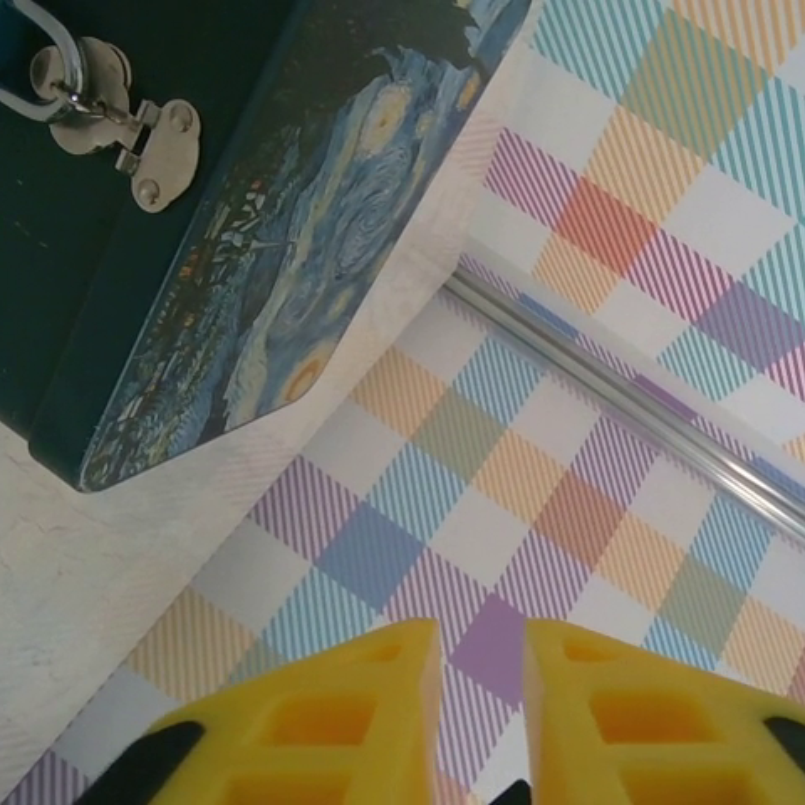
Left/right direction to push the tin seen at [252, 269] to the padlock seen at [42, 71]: left.
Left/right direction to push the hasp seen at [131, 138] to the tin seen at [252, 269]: right.
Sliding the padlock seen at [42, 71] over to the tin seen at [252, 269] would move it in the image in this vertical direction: down.
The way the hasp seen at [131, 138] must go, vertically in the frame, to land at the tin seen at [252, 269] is down.
